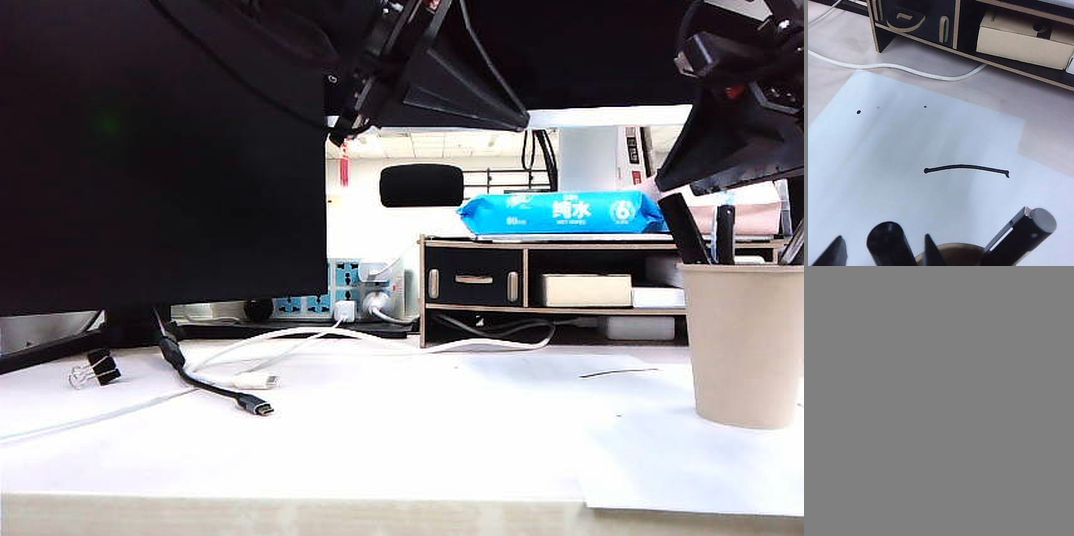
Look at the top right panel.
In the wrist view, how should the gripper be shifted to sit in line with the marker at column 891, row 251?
1 mm to the right / 16 mm down
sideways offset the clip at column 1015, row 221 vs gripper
51 mm to the right
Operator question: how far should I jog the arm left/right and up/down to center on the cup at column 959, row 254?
33 mm to the right / 53 mm down
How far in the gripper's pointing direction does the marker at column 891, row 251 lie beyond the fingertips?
approximately 6 mm
